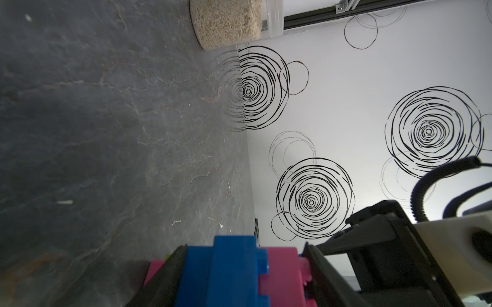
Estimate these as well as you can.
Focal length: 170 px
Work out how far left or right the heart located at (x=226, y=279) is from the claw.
7 mm left.

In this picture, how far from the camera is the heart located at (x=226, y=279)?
About 64 mm.

